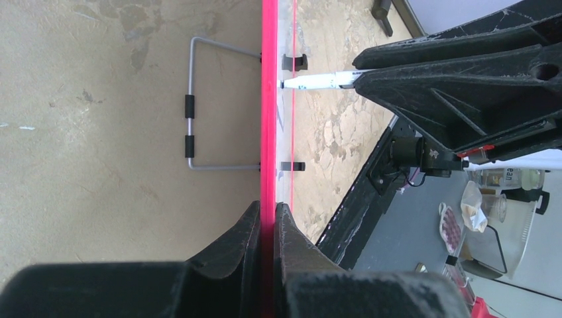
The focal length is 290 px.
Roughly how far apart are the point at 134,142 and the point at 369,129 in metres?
0.43

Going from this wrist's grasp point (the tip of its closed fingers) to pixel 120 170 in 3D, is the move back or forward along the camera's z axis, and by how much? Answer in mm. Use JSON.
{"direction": "forward", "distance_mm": 138}

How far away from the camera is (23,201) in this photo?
0.24m

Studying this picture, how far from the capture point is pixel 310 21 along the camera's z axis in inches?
17.68

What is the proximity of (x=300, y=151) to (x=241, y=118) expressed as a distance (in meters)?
0.12

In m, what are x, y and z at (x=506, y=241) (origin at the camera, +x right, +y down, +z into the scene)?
(0.923, 0.334, 1.174)

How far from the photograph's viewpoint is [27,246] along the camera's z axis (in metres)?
0.24

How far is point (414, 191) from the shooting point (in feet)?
2.27

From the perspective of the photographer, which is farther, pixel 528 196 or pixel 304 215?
pixel 528 196

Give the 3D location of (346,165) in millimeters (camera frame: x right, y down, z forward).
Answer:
(113, 8, 527)

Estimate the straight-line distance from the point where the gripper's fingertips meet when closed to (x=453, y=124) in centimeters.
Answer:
12.1

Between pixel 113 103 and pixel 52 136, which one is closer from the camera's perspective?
pixel 52 136

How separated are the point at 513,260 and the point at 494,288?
5.008 feet

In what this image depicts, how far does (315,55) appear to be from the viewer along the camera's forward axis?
46.0 centimetres

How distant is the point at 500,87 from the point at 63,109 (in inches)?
12.92

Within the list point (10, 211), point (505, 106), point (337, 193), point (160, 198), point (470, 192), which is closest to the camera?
point (505, 106)

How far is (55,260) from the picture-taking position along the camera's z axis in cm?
25.5

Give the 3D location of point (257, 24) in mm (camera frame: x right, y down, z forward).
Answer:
(-38, -186, 385)

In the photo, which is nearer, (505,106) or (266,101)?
(266,101)

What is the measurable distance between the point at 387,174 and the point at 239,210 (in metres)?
0.36

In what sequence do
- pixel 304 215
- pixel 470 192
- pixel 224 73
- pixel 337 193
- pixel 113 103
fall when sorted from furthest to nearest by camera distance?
pixel 470 192, pixel 337 193, pixel 304 215, pixel 224 73, pixel 113 103

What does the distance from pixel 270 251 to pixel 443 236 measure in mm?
839

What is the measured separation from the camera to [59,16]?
0.25 m

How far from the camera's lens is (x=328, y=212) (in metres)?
0.50

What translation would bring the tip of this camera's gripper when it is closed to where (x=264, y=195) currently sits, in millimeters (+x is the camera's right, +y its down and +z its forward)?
(-1, -11, -35)

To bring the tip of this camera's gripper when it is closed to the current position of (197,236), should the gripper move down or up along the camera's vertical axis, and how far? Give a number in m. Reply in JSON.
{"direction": "down", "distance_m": 0.066}

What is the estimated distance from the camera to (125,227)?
291mm
